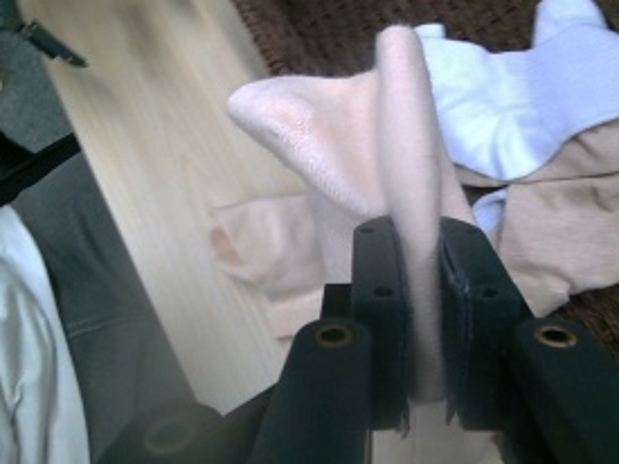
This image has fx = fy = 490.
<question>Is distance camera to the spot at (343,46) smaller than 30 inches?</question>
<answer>yes</answer>
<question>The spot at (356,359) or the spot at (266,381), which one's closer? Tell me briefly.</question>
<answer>The spot at (356,359).</answer>
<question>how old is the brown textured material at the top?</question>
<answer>Can't tell its age from a photo</answer>
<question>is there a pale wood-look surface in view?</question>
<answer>Yes, on the left</answer>
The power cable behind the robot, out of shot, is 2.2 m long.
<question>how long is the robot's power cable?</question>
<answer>The power cable is 2.2 m long.</answer>
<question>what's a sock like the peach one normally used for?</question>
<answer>Wearing on a foot</answer>
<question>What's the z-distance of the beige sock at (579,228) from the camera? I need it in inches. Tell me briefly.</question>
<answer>Somewhere near 10.4 inches.</answer>
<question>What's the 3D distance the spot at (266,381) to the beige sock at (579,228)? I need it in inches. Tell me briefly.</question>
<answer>Close to 8.7 inches.</answer>
